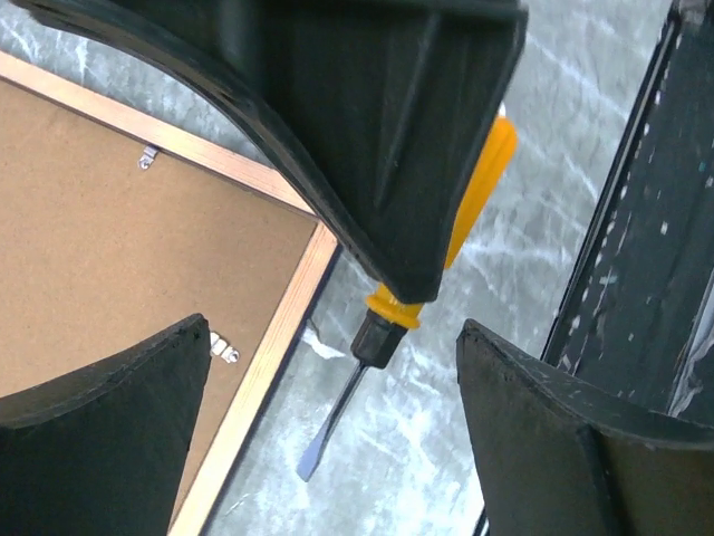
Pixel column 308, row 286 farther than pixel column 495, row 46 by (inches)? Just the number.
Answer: 6.5
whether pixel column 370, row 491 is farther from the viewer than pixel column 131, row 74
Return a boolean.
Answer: false
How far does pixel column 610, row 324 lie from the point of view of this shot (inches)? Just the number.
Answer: 10.6
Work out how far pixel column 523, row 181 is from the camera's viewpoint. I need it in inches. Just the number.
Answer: 11.2
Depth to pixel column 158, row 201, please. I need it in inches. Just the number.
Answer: 11.5
